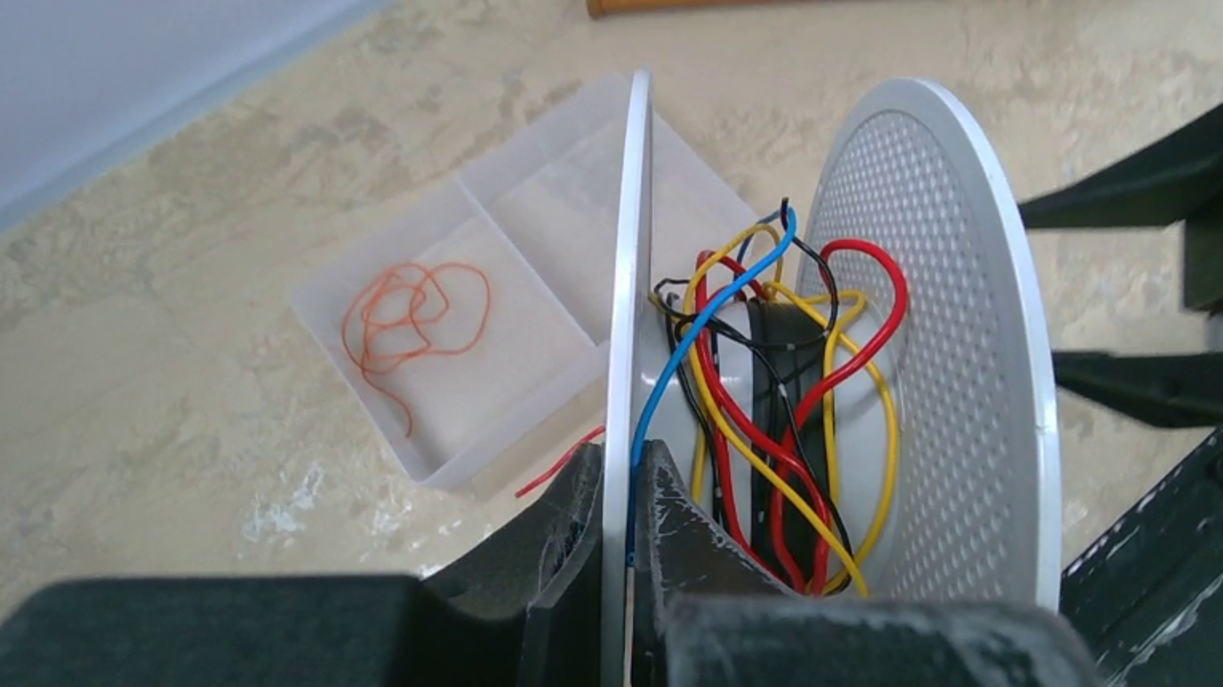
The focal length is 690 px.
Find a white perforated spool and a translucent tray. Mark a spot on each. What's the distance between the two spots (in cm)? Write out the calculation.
White perforated spool: pixel (915, 192), depth ≈ 15.0 cm
Translucent tray: pixel (515, 224), depth ≈ 54.2 cm
Offset across the image ≈ 18.2 cm
Depth offset = 54.2 − 15.0 = 39.2 cm
Straight-line distance = √(offset across the image² + depth offset²) = √(18.2² + 39.2²) = 43.2 cm
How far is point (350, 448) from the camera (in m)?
0.493
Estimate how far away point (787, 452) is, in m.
0.152
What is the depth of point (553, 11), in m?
0.608
